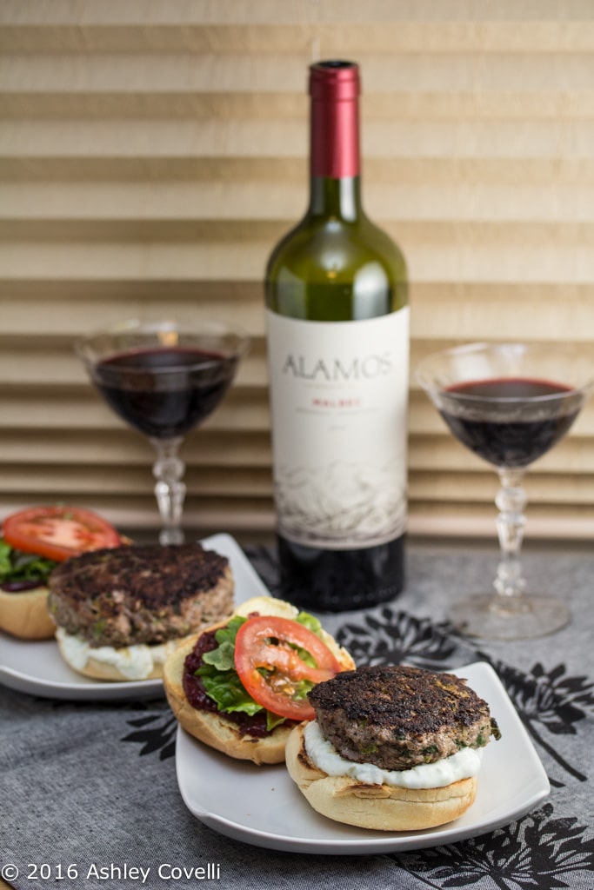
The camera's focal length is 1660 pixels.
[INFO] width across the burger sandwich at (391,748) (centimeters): 9.3
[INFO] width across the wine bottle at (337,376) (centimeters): 7.3
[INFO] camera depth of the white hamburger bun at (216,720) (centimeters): 76.6
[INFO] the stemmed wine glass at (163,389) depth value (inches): 36.3
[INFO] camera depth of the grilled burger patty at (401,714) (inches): 28.2
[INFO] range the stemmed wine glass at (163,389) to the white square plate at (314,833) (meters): 0.298
